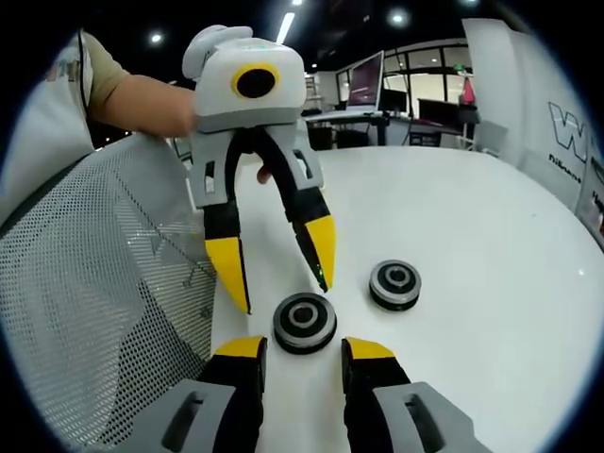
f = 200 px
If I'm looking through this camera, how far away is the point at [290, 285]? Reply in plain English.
The depth of the point at [290, 285] is 17.2cm.
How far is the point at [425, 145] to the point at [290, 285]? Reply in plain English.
Going straight from the point at [425, 145] to the point at [290, 285] covers 209.2cm.
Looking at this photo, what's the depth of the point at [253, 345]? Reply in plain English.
Measured from the camera, the point at [253, 345] is 9.3cm away.
